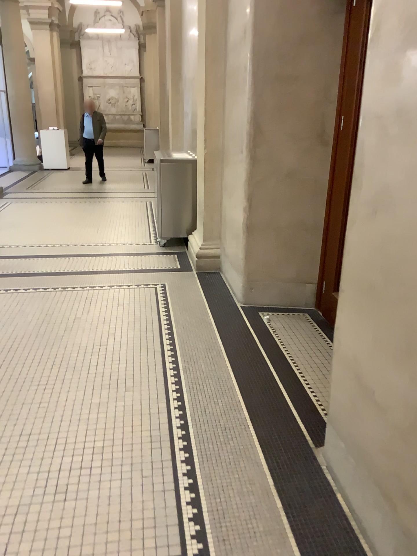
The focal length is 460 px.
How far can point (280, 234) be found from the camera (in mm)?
3596

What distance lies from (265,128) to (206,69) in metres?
1.38

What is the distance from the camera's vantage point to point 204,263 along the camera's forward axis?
4.70 m

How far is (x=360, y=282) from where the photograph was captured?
168 centimetres

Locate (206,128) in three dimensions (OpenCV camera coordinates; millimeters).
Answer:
(-30, -1439, 4484)

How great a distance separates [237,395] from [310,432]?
0.47 meters

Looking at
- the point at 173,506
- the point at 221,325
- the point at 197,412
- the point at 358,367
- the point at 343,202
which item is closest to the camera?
the point at 358,367

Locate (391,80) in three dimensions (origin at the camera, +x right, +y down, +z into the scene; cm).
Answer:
(56, -60, 142)

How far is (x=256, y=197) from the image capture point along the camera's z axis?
349 centimetres

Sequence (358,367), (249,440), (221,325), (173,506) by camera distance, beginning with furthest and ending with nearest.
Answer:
(221,325) → (249,440) → (173,506) → (358,367)

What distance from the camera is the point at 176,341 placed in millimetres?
3174

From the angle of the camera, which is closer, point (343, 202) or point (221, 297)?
point (343, 202)

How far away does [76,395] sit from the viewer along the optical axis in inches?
100

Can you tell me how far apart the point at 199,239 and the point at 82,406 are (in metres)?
2.59

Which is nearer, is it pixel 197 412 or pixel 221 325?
pixel 197 412

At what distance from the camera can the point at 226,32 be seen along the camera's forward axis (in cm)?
388

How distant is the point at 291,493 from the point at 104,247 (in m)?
3.59

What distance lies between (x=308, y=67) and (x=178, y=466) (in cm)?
268

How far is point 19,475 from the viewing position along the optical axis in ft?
6.56

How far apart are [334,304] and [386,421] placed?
201 cm

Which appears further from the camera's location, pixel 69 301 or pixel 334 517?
pixel 69 301

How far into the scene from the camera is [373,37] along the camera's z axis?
1516 mm

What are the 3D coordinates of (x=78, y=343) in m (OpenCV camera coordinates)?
(-0.89, 0.45, 3.12)
